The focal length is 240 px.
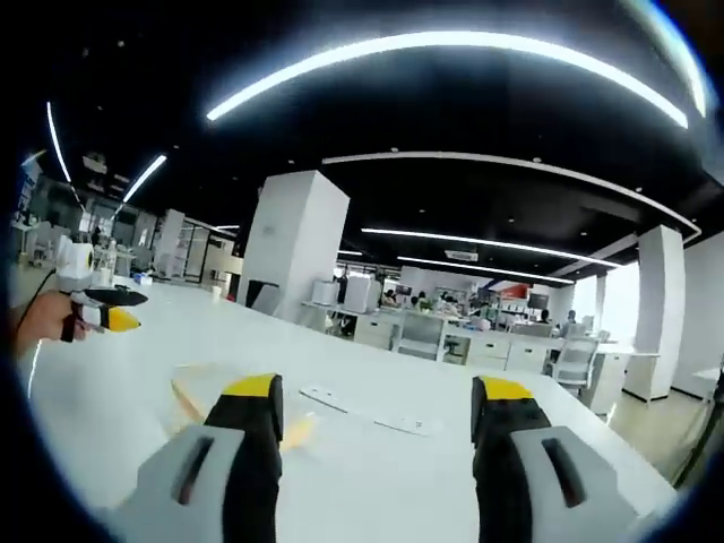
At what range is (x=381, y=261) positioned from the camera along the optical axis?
5326 millimetres

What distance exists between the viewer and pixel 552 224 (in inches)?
128.34

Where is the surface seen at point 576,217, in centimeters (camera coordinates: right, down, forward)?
(325.6, -94.4, 277.0)

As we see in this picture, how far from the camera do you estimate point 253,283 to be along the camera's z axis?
111.20 inches

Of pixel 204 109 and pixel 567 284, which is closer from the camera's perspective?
pixel 204 109

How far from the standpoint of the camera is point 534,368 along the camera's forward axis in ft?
5.92

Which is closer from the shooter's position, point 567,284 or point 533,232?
point 533,232

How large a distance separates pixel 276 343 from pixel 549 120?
2769 millimetres

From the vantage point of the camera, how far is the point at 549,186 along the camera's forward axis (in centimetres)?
241.7

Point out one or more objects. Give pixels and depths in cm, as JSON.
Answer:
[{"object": "white pillar", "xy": [292, 251], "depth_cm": 301.2}]

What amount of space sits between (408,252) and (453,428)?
493.0 cm

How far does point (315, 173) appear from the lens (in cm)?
317.8

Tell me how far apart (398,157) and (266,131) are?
1.82 metres

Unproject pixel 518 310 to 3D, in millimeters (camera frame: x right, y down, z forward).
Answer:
(3373, 812, 4875)

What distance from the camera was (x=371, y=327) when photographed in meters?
2.48

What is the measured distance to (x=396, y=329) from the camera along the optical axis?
238.1 cm

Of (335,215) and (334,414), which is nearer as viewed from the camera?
(334,414)

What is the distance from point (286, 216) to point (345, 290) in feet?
4.46
